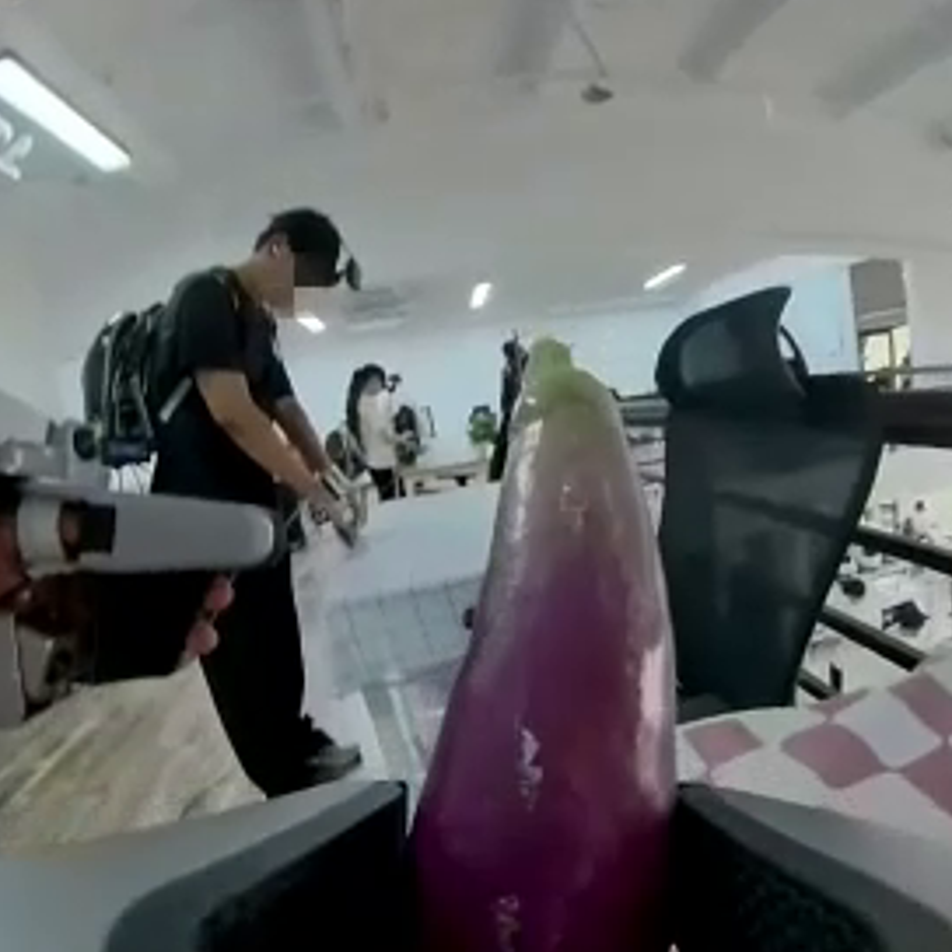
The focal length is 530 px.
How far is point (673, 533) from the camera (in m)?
0.949
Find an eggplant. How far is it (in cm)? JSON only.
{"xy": [530, 946], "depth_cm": 7.7}
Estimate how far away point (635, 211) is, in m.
3.928
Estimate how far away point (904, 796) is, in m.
0.346
